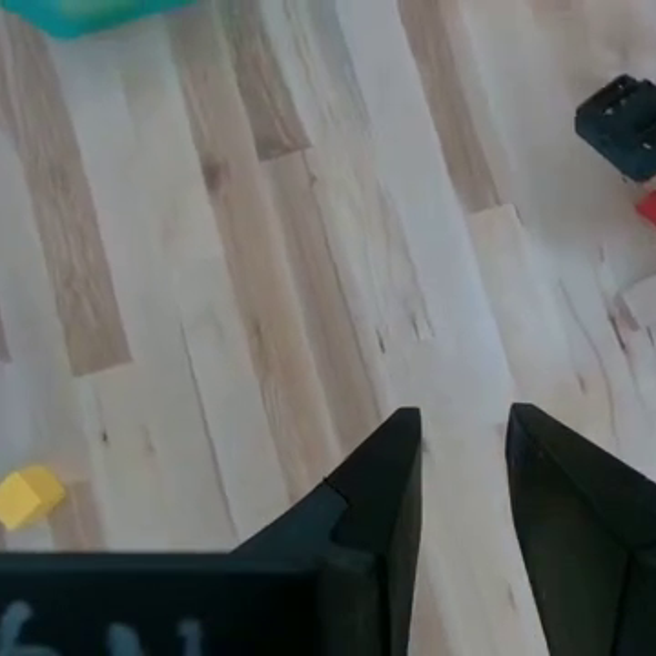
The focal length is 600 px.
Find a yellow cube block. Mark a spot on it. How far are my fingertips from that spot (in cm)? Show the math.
Where the fingertips would meet: at (463, 432), depth ≈ 10.9 cm
Yellow cube block: at (26, 498), depth ≈ 40.1 cm
Forward = object depth - fingertip depth = 40.1 - 10.9 = 29.2 cm
Right of the fingertips ≈ -27.0 cm
Down from the fingertips ≈ 9.5 cm
Distance = sqrt(forward^2 + right^2 + down^2) = sqrt(29.2^2 + (-27.0)^2 + 9.5^2) = 40.9 cm
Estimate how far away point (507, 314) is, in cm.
42.2
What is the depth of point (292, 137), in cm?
44.1
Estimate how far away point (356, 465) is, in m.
0.080
